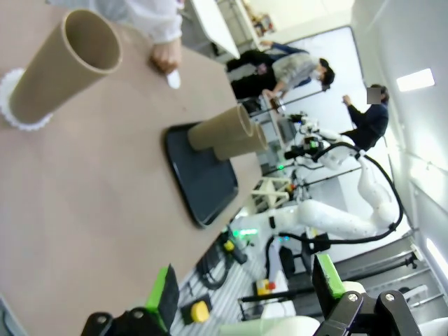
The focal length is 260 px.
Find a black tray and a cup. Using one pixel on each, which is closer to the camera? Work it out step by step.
Black tray: pixel (206, 178), depth ≈ 70.5 cm
Cup: pixel (232, 125), depth ≈ 61.8 cm
Compare the depths: 61.8 < 70.5
Closer to the camera: cup
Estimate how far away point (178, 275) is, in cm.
47.8
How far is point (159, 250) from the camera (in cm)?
45.6
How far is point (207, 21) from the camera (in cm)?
125.9
